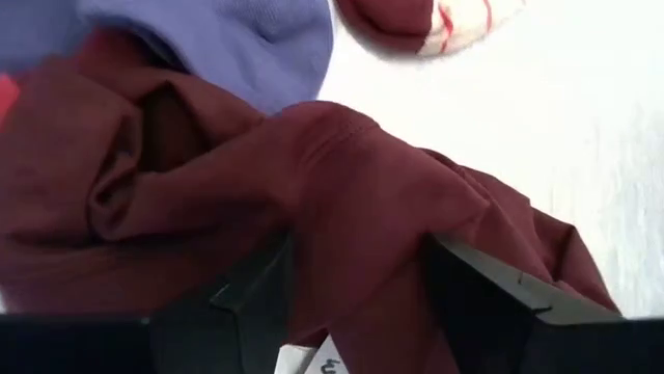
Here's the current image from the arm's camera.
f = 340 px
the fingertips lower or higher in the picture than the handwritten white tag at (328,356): higher
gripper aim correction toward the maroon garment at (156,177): left 62 millimeters, up 23 millimeters
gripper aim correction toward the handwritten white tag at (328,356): left 12 millimeters, down 57 millimeters
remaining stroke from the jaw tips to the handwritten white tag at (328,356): 7 millimeters
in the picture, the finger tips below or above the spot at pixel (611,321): above
